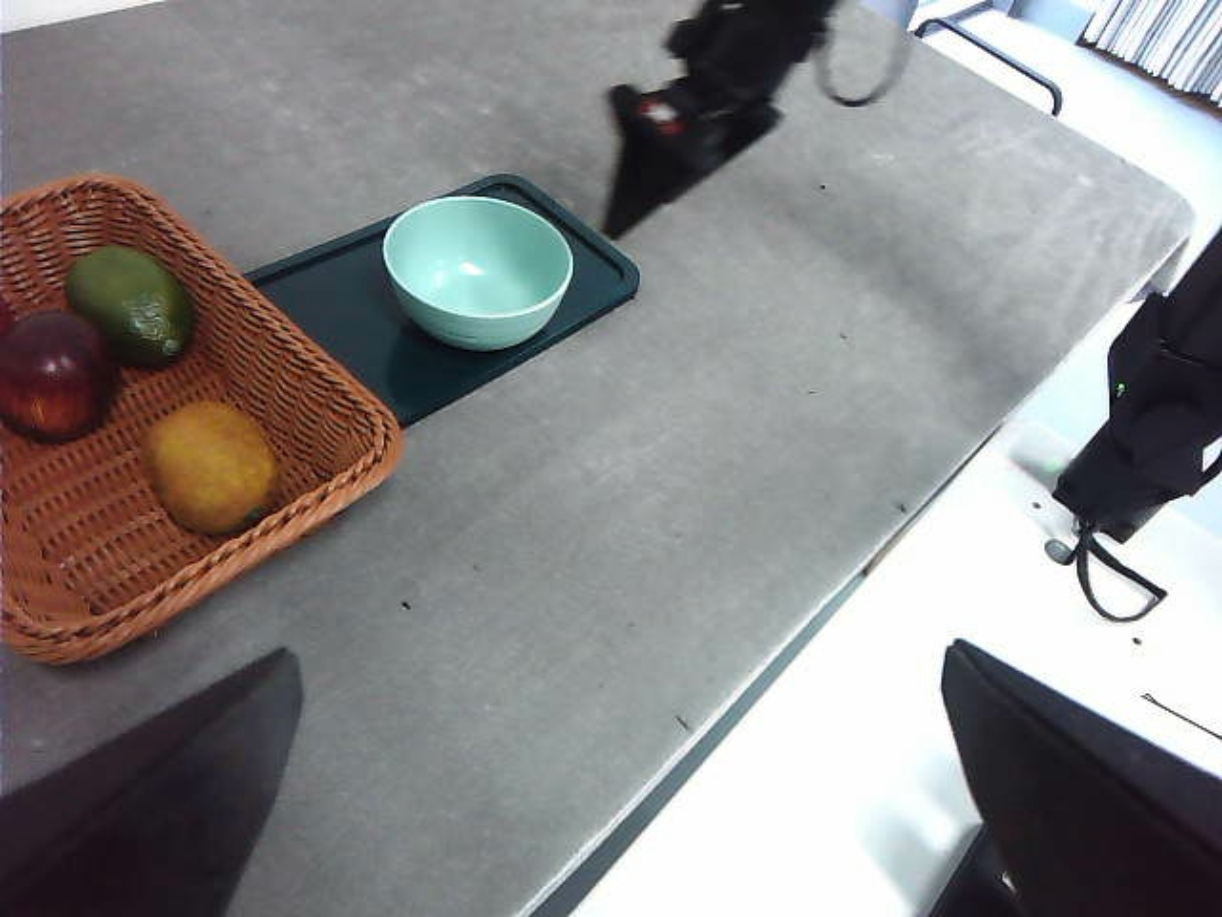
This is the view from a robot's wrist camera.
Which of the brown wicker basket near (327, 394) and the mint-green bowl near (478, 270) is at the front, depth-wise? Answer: brown wicker basket
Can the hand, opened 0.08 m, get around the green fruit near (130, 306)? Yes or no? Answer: Yes
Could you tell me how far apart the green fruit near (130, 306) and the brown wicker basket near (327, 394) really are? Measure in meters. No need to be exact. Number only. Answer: 0.12
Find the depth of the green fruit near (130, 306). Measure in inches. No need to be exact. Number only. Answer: 19
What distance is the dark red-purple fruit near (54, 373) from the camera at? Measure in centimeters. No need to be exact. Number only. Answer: 44
